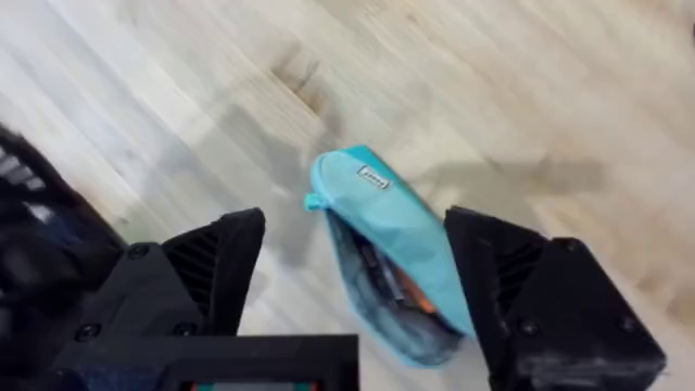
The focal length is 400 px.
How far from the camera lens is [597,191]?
392 millimetres

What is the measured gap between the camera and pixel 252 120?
469 millimetres

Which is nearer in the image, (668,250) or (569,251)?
(569,251)

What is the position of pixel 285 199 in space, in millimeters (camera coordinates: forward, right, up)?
(464, -79, -11)

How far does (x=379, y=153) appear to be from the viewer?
1.436 feet

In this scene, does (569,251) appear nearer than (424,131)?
Yes

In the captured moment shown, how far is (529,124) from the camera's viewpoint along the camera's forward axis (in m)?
0.404

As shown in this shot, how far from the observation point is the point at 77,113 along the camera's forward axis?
0.520m

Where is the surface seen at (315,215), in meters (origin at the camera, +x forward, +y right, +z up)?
(0.457, -0.042, -0.030)

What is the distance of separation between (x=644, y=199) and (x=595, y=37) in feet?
0.542

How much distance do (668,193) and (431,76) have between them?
0.255 metres

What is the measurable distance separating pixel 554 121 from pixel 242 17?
0.365 m

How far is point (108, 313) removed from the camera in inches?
5.30

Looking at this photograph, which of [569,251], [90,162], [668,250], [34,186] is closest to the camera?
[569,251]

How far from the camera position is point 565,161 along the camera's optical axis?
1.305 ft

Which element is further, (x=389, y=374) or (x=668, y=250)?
(x=389, y=374)

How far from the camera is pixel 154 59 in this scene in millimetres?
494

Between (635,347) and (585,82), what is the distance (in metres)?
0.374

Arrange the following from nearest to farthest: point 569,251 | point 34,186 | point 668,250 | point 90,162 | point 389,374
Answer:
point 569,251 → point 34,186 → point 668,250 → point 389,374 → point 90,162

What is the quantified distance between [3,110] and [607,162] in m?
0.749

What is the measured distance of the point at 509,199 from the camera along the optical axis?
0.410m

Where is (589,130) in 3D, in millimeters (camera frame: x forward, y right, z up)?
(393, 234, 58)

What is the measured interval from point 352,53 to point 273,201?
191 millimetres
